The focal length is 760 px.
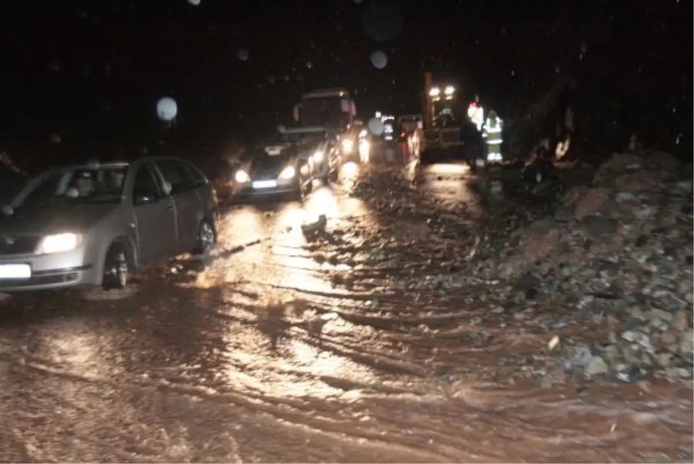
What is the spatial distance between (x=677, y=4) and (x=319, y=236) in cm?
1095

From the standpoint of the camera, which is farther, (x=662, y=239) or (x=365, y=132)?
(x=365, y=132)

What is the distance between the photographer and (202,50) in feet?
127

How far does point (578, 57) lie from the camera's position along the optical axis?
25281 mm

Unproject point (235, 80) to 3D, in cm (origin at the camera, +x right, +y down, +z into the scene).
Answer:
(-666, -904, 4516)

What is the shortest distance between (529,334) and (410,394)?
5.67 ft

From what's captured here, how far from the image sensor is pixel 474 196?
17.8 metres

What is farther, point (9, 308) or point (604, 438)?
point (9, 308)

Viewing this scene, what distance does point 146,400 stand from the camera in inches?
213

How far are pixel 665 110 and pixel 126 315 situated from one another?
15.1 meters

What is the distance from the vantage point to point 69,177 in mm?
9594

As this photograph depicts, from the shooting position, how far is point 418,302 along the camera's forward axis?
8180mm

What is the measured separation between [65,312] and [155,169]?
266 cm

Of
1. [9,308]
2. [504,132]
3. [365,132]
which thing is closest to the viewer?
[9,308]

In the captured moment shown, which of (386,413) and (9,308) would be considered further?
(9,308)

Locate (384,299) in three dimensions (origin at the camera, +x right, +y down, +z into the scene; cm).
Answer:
(42, 75, 845)

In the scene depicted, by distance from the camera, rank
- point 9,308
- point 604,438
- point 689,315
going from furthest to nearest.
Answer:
point 9,308 > point 689,315 > point 604,438

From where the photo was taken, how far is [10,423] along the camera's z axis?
5.03 meters

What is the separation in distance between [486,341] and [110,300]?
4396mm

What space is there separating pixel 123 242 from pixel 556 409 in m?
5.58

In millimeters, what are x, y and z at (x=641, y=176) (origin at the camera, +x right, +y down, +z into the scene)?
(4751, -902, 12203)

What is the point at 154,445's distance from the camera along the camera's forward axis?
464 cm

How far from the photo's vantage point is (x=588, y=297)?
7.36m
